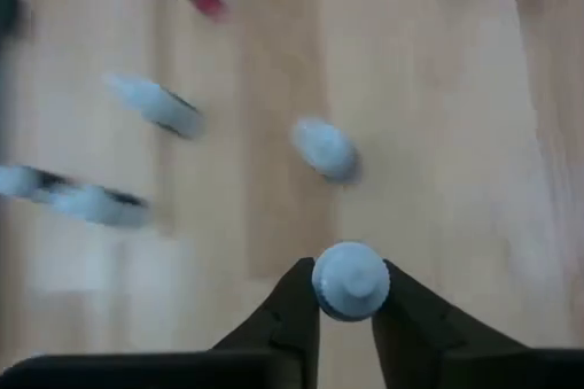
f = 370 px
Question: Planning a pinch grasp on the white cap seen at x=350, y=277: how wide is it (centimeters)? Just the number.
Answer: 1.6

